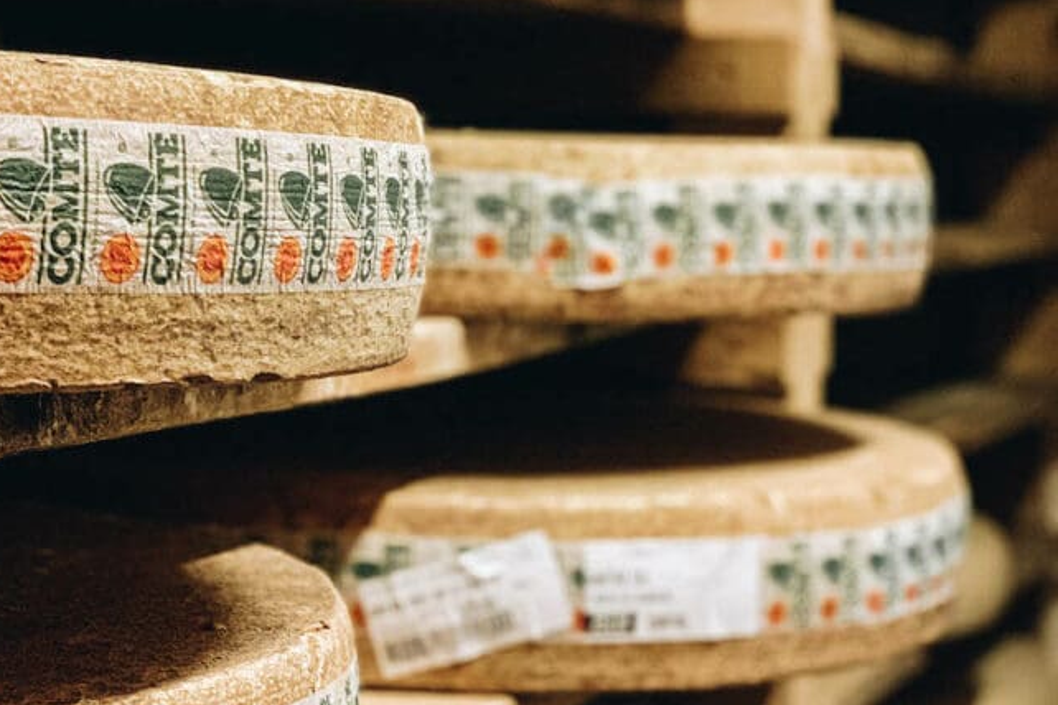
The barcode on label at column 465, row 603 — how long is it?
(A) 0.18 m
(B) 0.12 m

B

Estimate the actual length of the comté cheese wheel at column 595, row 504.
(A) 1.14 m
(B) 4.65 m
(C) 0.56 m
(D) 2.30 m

C

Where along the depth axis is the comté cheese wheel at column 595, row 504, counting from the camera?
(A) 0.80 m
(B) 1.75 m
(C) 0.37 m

B

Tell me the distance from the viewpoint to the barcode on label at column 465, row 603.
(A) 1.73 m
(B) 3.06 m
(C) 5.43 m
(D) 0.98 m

A

